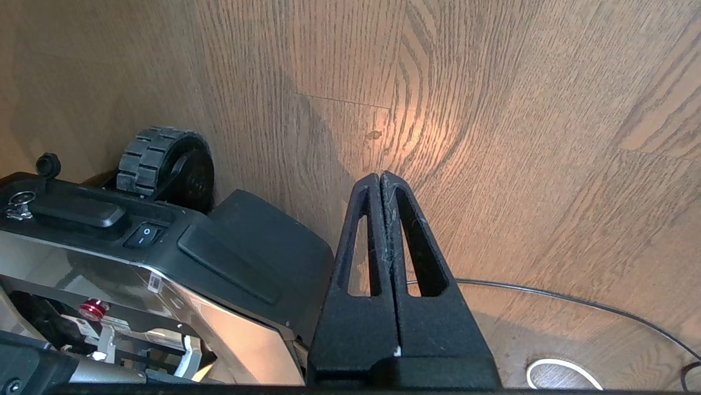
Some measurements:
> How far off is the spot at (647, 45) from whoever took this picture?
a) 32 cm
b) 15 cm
a
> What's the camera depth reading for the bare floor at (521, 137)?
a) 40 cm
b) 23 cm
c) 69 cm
a
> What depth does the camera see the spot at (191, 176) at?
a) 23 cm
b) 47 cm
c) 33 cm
b
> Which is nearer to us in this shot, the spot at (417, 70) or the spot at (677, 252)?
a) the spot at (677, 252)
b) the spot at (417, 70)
b
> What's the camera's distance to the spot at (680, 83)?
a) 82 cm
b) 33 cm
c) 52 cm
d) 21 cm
b
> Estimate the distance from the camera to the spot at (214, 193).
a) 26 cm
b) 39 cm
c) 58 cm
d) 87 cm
c
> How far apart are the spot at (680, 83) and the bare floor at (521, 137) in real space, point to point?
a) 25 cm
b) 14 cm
b
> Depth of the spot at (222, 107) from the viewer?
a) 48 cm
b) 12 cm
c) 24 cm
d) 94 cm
a
